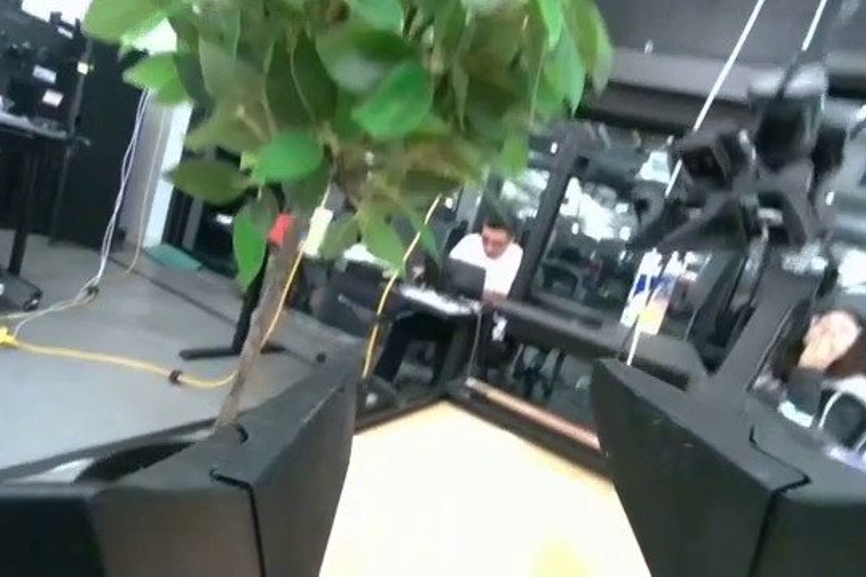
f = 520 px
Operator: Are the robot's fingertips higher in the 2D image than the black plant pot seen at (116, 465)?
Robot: Yes.
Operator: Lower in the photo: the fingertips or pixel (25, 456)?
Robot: Pixel (25, 456) is lower in the photo.
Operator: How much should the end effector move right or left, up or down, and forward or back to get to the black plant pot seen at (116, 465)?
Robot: The move is 17.2 centimetres left, 12.6 centimetres down and 13.0 centimetres forward.
